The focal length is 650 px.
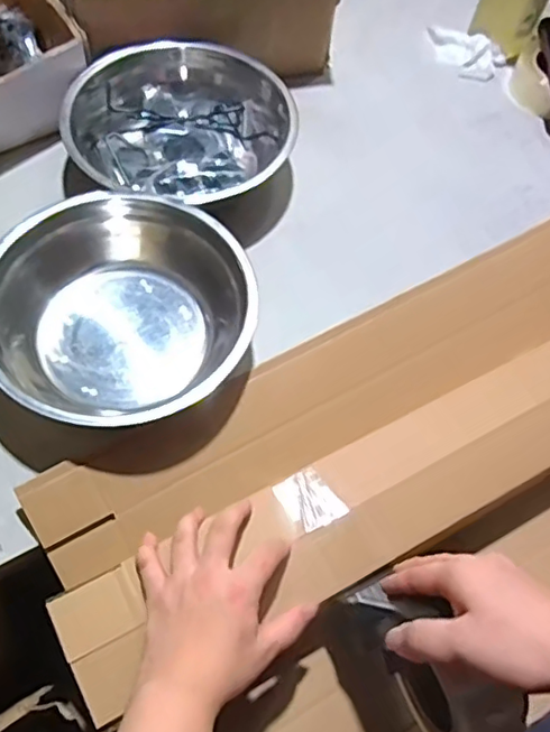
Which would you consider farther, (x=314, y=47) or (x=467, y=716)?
(x=314, y=47)

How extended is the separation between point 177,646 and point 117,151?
0.53 metres

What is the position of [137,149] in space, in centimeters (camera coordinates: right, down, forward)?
(-15.5, -24.3, 72.8)

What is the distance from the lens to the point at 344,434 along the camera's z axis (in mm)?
650

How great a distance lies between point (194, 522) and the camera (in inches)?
19.73

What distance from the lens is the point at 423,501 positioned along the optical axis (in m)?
0.59

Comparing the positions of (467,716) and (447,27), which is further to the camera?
(447,27)

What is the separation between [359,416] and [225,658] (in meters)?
0.31

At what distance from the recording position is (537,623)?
1.153 ft

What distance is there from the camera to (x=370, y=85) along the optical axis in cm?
89.7

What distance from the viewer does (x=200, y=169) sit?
0.69 metres

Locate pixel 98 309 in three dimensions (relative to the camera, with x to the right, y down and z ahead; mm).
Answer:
(-183, -57, 659)

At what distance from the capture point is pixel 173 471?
574 mm

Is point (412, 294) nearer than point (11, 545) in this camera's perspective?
No

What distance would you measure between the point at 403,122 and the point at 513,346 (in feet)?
1.16

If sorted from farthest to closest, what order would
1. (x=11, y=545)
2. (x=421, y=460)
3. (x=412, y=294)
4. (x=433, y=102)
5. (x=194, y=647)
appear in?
(x=433, y=102) → (x=412, y=294) → (x=421, y=460) → (x=11, y=545) → (x=194, y=647)

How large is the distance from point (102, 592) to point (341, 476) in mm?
224

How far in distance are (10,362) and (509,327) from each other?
51.9 cm

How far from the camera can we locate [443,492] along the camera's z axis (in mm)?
601

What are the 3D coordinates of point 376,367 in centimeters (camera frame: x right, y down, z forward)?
(10.5, 0.2, 67.7)

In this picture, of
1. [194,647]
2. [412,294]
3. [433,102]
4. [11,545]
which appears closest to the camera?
[194,647]

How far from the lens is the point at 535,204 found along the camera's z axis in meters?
0.78

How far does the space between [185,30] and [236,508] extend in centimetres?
60.9
